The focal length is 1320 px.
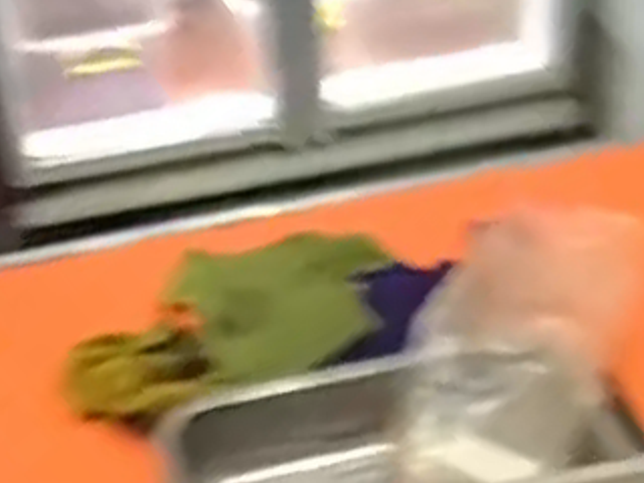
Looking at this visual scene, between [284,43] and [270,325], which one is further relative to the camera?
[284,43]

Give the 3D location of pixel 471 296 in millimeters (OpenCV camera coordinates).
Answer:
(119, 44, 1049)

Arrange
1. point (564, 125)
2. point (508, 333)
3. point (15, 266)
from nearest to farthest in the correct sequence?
point (508, 333) < point (15, 266) < point (564, 125)

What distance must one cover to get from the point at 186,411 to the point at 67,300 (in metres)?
0.33

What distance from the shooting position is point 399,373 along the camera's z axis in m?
1.01

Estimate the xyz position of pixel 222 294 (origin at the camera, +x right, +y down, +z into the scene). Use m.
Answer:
(-0.084, 0.045, 1.118)

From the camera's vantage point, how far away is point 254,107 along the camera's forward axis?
258.8 cm

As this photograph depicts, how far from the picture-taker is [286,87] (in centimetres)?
257.7

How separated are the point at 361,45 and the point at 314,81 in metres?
0.11

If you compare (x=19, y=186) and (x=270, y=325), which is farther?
(x=19, y=186)

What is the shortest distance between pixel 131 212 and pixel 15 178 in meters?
0.23

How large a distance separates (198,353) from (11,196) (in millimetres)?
1588

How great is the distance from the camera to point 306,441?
100.1 cm

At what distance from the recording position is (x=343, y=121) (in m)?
2.62

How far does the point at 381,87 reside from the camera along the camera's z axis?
2.58 meters

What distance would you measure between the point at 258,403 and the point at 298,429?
0.119 ft

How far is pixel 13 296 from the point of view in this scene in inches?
48.86

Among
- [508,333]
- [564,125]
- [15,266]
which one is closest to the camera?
[508,333]

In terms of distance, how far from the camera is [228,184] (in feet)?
8.69

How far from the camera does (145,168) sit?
2626 mm

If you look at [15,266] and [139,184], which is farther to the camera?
[139,184]

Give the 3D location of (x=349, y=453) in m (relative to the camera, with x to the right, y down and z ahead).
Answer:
(0.020, 0.159, 0.990)

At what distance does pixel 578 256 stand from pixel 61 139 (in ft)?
5.41
